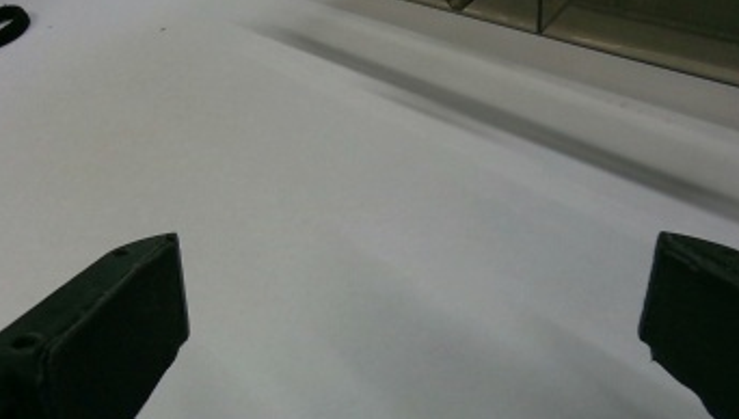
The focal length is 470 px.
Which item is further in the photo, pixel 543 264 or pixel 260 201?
pixel 260 201

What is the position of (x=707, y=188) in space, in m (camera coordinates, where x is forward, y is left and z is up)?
(0.141, -0.102, 0.006)

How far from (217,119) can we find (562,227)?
0.504 ft

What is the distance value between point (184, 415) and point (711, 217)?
0.161 metres

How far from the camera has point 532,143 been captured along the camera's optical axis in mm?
166

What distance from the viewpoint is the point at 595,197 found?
0.147 metres

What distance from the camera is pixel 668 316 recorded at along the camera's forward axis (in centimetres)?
8.2

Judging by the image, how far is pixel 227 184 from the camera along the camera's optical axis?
0.185 metres

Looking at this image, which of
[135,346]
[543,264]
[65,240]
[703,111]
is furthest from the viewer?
[65,240]

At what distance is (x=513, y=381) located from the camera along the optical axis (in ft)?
0.388

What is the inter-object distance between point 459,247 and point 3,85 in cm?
29.5

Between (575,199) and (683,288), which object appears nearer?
(683,288)

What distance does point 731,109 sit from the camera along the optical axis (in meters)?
0.157

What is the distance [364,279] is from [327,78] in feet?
0.357

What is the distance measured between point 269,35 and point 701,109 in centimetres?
19.8

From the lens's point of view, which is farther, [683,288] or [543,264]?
[543,264]

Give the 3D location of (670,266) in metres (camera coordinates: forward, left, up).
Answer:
(0.080, -0.052, -0.010)

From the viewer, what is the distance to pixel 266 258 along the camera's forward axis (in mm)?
159

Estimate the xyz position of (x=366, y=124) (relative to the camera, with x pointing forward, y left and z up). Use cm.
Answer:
(19.0, 0.1, 3.4)

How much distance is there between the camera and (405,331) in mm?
133

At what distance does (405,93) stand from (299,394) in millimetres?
125

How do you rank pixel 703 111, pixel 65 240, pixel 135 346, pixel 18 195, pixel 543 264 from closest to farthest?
1. pixel 135 346
2. pixel 543 264
3. pixel 703 111
4. pixel 65 240
5. pixel 18 195

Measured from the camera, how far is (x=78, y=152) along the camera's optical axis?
0.221 meters
